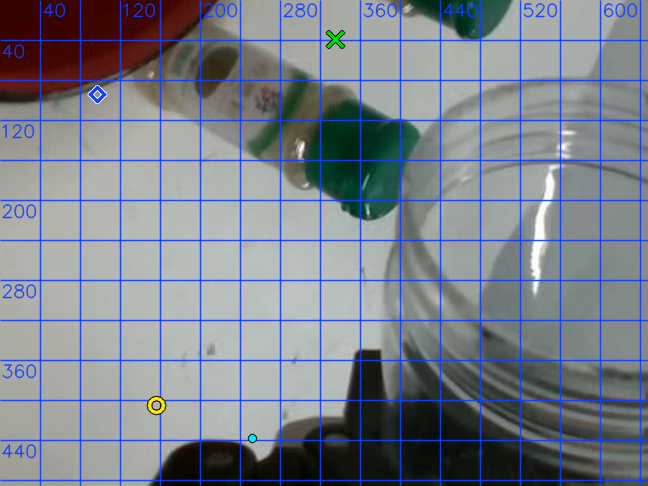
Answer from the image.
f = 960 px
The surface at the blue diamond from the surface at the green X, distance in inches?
5.7
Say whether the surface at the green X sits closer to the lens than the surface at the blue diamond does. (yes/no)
No.
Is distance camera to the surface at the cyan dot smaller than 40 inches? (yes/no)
Yes.
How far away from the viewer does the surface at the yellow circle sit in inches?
18.7
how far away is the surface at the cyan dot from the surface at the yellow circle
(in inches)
4.8
